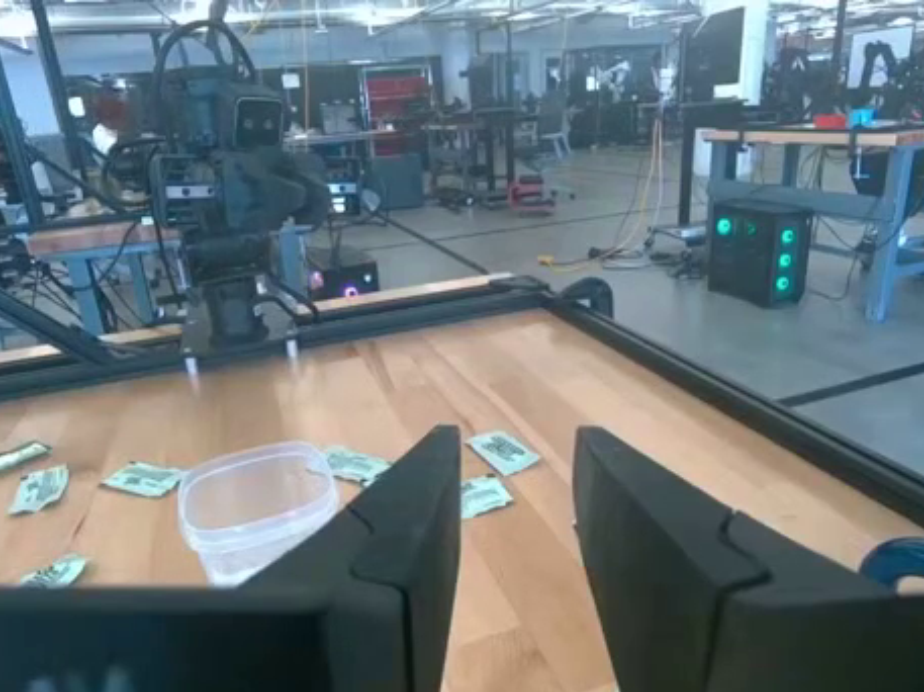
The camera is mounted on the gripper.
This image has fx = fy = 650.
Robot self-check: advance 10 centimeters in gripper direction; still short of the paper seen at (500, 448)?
Yep
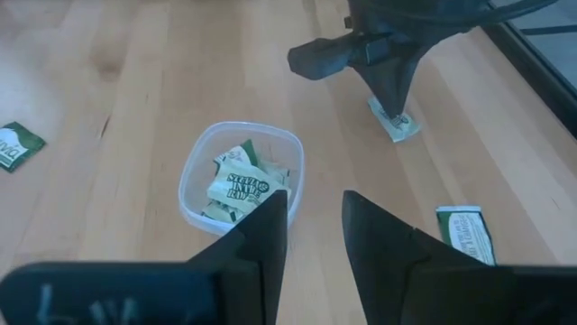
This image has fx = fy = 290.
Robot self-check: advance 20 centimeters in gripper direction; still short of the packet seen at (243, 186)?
Nope
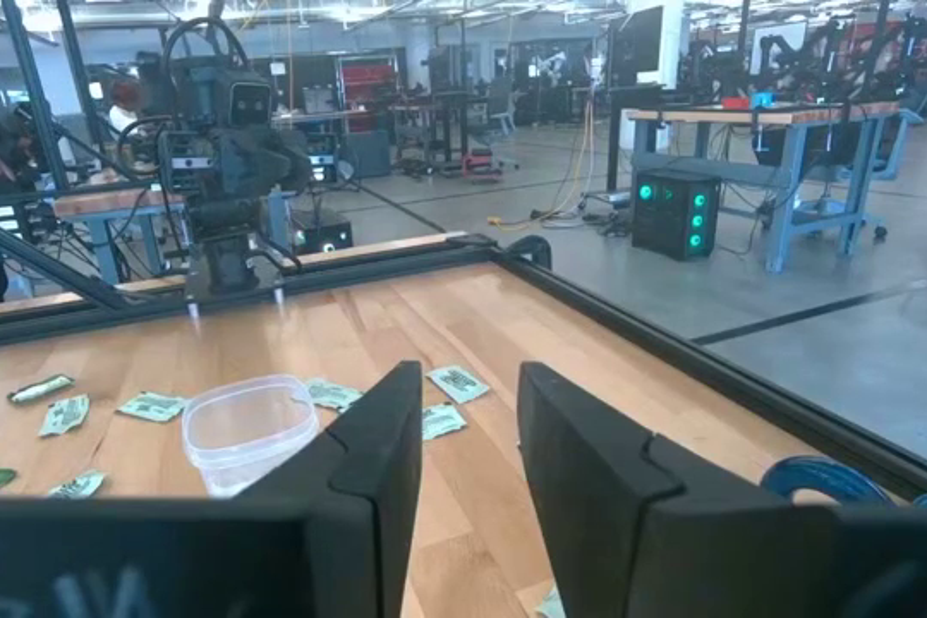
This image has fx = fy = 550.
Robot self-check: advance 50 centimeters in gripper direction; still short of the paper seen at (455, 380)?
Nope
